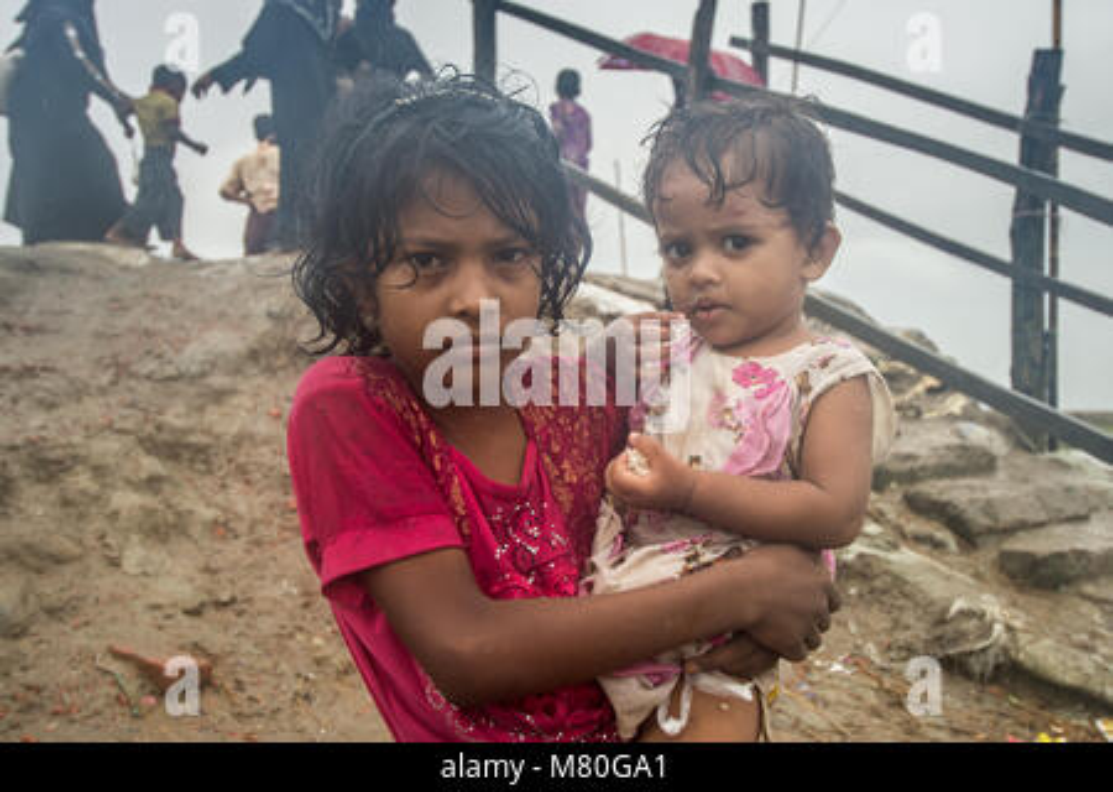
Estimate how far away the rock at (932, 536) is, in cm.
432.0
